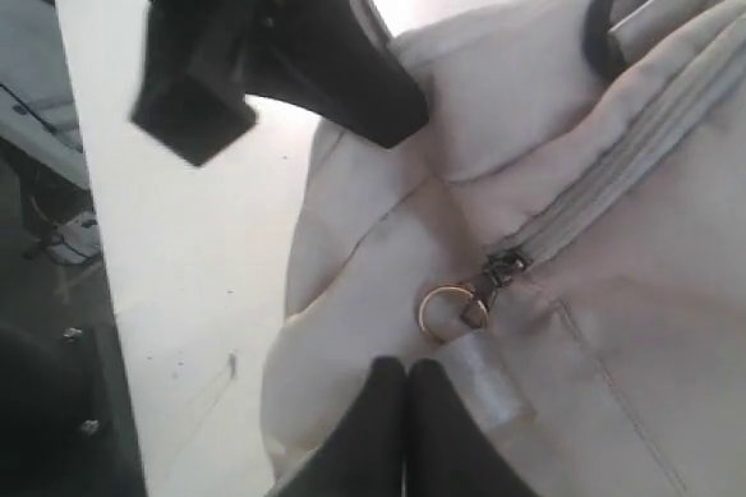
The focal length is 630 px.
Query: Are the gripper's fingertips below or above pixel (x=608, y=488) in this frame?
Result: Above.
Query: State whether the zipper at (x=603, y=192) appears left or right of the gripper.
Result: Right.
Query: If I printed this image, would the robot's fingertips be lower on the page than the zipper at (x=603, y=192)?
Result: Yes.
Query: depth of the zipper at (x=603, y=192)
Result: 0.226 metres.
